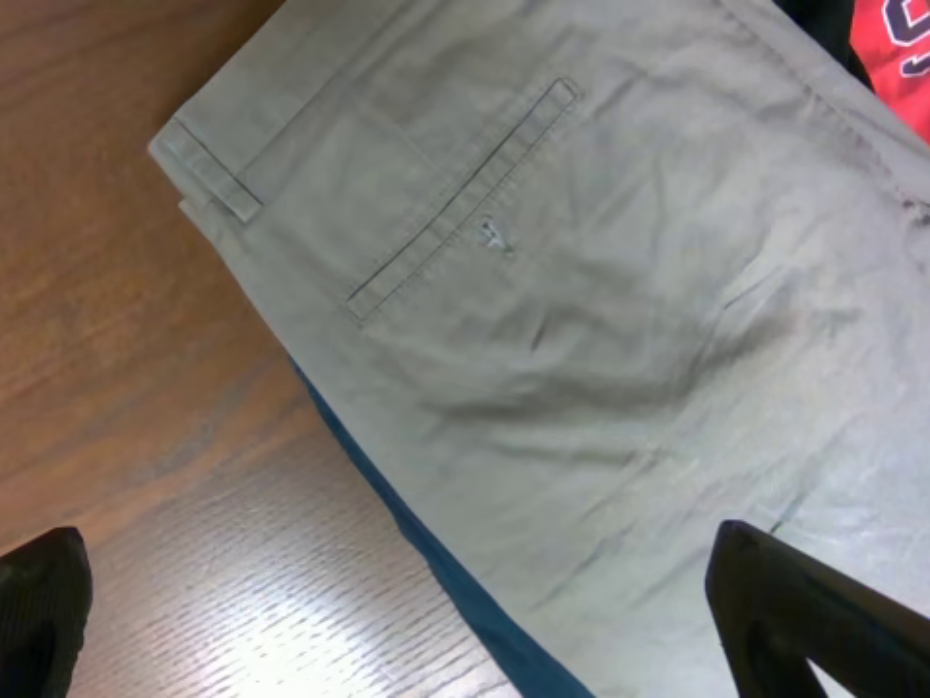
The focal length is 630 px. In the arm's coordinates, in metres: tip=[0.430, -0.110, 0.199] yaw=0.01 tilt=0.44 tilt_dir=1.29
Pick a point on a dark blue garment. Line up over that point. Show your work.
Dark blue garment: at (526, 669)
Spot straight below the gripper: (340, 422)
Error right in the picture ≈ 0.093 m
Error up in the picture ≈ -0.127 m
Picture right, in the arm's axes = (cos(yaw), sin(yaw)) = (cos(0.01), sin(0.01)) = (1.000, 0.010)
Picture up, in the arm's axes = (-sin(yaw), cos(yaw)) = (-0.010, 1.000)
Move = error right · picture right + error up · picture up = 0.093 · (1.000, 0.010) + (-0.127) · (-0.010, 1.000) = (0.094, -0.126) m
Goal = tip + move = (0.430, -0.110) + (0.094, -0.126) = (0.524, -0.236) m
Length of the move = √(0.094² + (-0.126)²) = 0.157 m
Lined up to begin with (within 0.02 m)? 0.157 ≥ 0.02, so no
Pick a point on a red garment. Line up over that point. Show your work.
Red garment: at (896, 41)
Spot straight below the gripper: (340, 422)
Error right in the picture ≈ 0.282 m
Error up in the picture ≈ 0.190 m
Picture right, in the arm's axes = (cos(yaw), sin(yaw)) = (cos(0.01), sin(0.01)) = (1.000, 0.010)
Picture up, in the arm's axes = (-sin(yaw), cos(yaw)) = (-0.010, 1.000)
Move = error right · picture right + error up · picture up = 0.282 · (1.000, 0.010) + 0.190 · (-0.010, 1.000) = (0.280, 0.193) m
Goal = tip + move = (0.430, -0.110) + (0.280, 0.193) = (0.710, 0.083) m
Length of the move = √(0.280² + 0.193²) = 0.340 m
Lined up to begin with (within 0.02 m)? 0.340 ≥ 0.02, so no
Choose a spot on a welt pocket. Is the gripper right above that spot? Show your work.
Welt pocket: at (560, 95)
Spot straight below the gripper: (340, 422)
Error right in the picture ≈ 0.093 m
Error up in the picture ≈ 0.142 m
Picture right, in the arm's axes = (cos(yaw), sin(yaw)) = (cos(0.01), sin(0.01)) = (1.000, 0.010)
Picture up, in the arm's axes = (-sin(yaw), cos(yaw)) = (-0.010, 1.000)
Move = error right · picture right + error up · picture up = 0.093 · (1.000, 0.010) + 0.142 · (-0.010, 1.000) = (0.092, 0.143) m
Goal = tip + move = (0.430, -0.110) + (0.092, 0.143) = (0.522, 0.033) m
Length of the move = √(0.092² + 0.143²) = 0.170 m
Lined up (within 0.02 m)? 0.170 ≥ 0.02, so no
